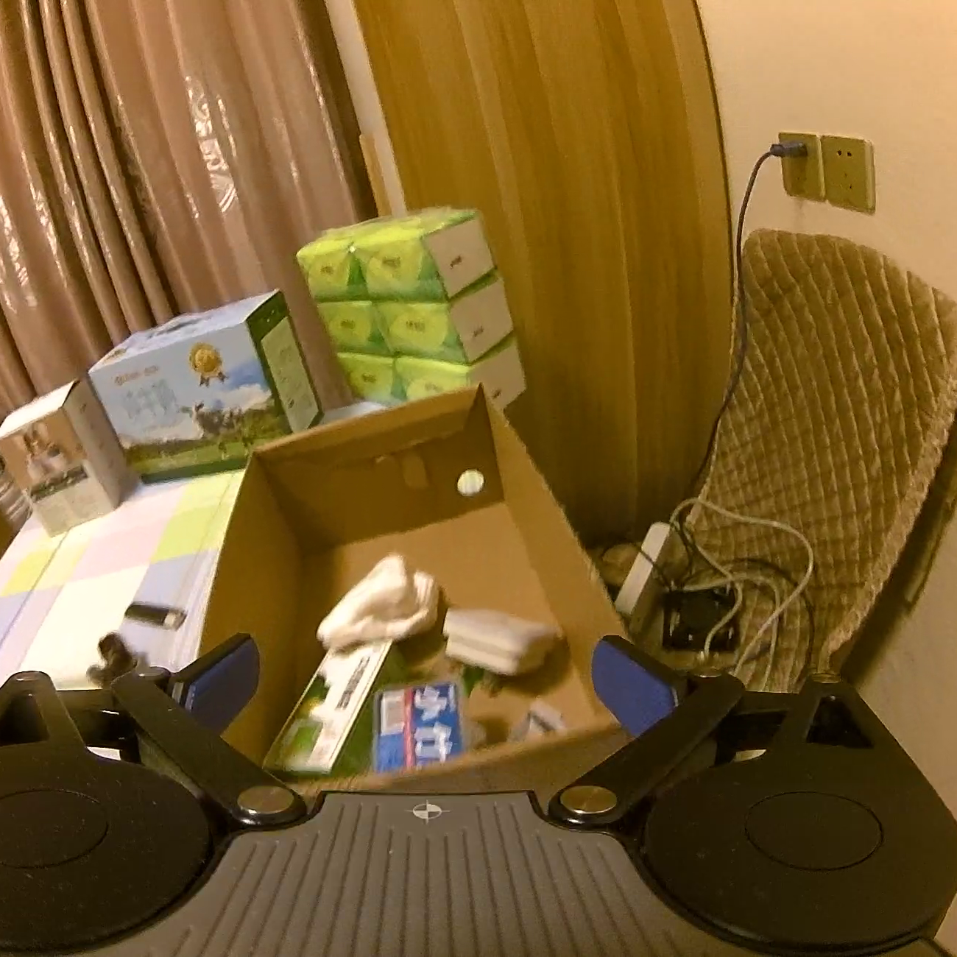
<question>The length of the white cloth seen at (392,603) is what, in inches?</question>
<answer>2.9</answer>
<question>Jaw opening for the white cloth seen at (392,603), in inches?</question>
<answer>2.0</answer>
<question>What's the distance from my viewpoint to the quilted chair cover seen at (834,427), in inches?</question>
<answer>20.7</answer>
